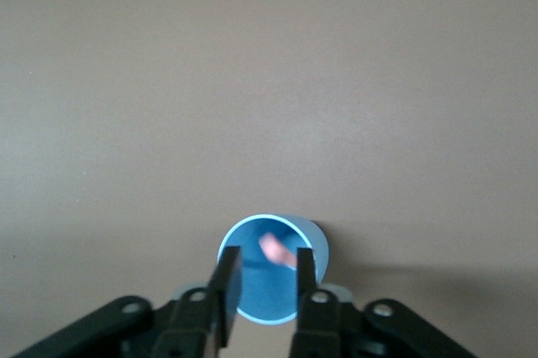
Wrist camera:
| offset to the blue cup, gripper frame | 1 cm left, 7 cm down, 10 cm forward |
